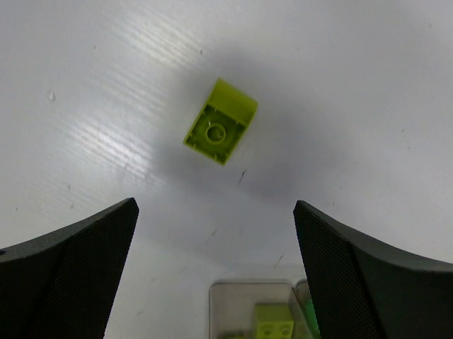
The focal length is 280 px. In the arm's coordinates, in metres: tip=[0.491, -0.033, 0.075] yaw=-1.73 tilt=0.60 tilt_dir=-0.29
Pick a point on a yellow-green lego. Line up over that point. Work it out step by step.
Yellow-green lego: at (227, 113)
Spot straight below the gripper: (211, 171)
Offset right in the image ≈ 0.010 m
Offset up in the image ≈ 0.044 m
Image right, in the arm's axes = (cos(yaw), sin(yaw)) = (cos(-1.73), sin(-1.73)) = (-0.159, -0.987)
Image up, in the arm's axes = (-sin(yaw), cos(yaw)) = (0.987, -0.159)
Move = offset right × image right + offset up × image up = 0.010 × (-0.159, -0.987) + 0.044 × (0.987, -0.159) = (0.042, -0.017) m
Goal = tip + move = (0.491, -0.033) + (0.042, -0.017) = (0.533, -0.050) m
Length of the move = √(0.042² + (-0.017)²) = 0.045 m
Lined up before moving (within 0.02 m)? 0.045 ≥ 0.02, so no
